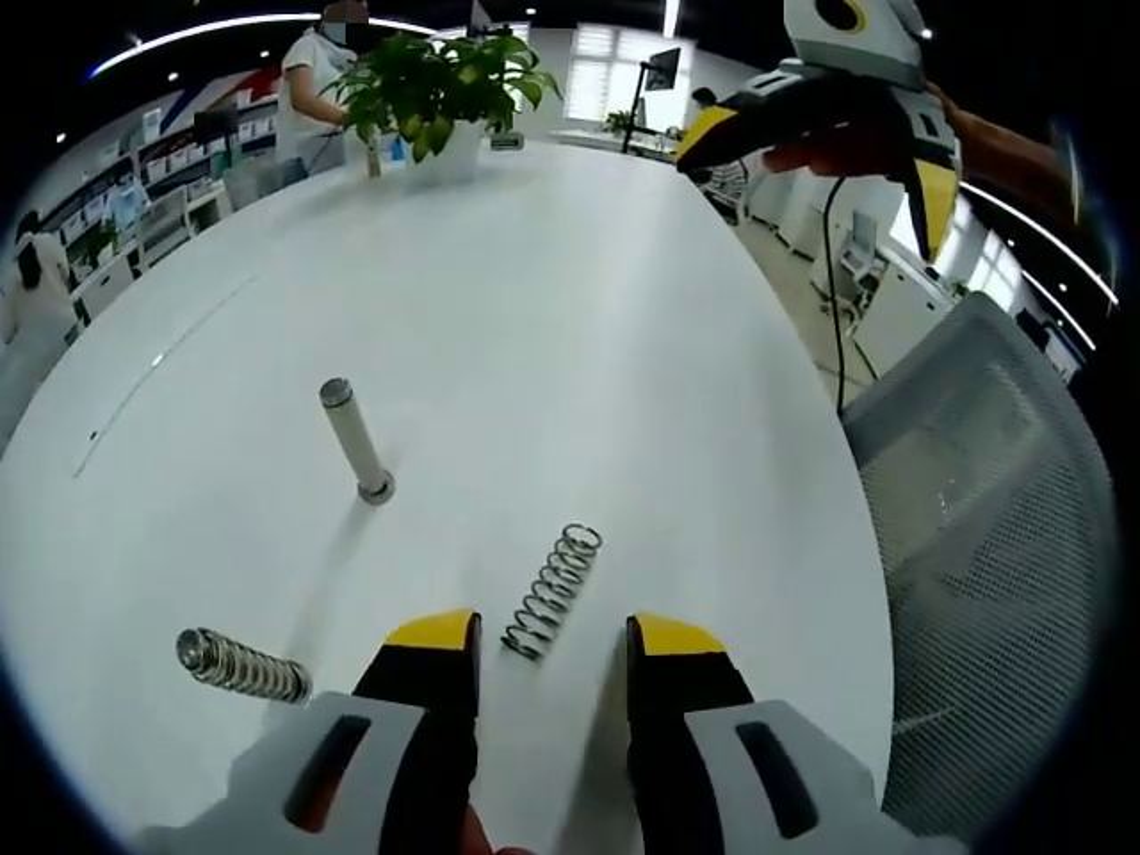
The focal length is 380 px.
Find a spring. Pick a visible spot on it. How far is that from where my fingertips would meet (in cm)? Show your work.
Where the fingertips would meet: at (572, 621), depth: about 11.6 cm
Spring: at (549, 590), depth: about 12.9 cm
Ahead = object depth - fingertip depth = 12.9 - 11.6 = 1.3 cm
Right of the fingertips: about -0.8 cm
Down from the fingertips: about -0.6 cm
Distance = sqrt(ahead^2 + right^2 + down^2) = sqrt(1.3^2 + (-0.8)^2 + (-0.6)^2) = 1.6 cm
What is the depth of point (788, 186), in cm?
347.9
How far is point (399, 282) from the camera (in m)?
0.265
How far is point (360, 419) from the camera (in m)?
0.118
